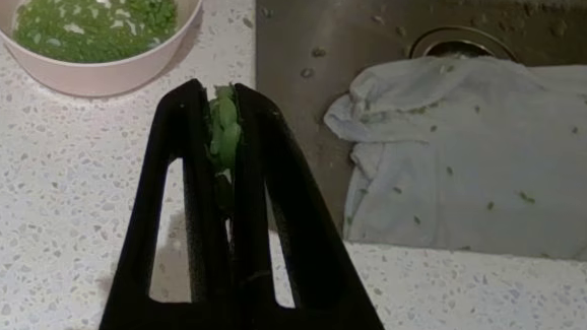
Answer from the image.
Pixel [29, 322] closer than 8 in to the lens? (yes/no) no
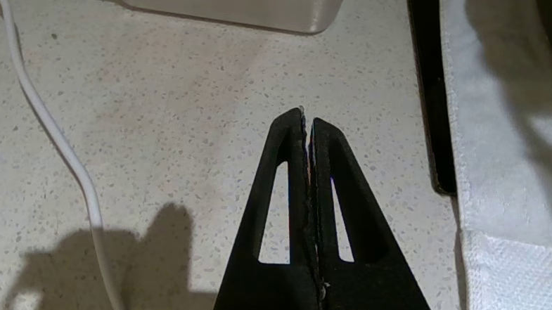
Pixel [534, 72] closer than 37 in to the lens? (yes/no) yes
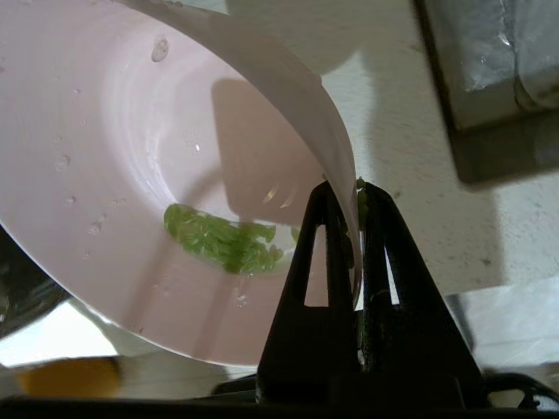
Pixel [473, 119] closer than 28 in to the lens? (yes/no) yes
